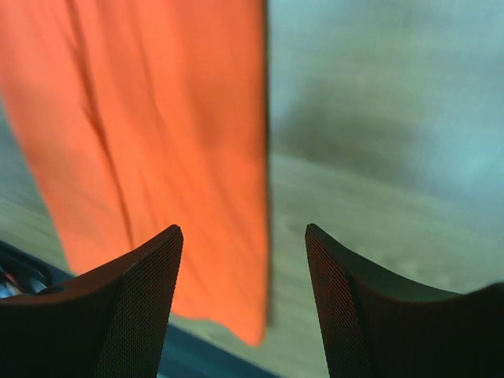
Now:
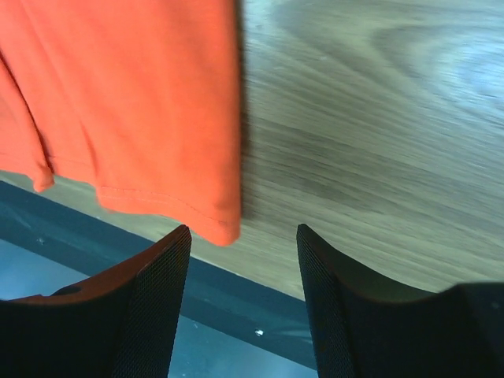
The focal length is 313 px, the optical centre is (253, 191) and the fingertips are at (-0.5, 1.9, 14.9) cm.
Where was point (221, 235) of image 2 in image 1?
[251, 334]
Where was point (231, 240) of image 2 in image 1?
[258, 339]
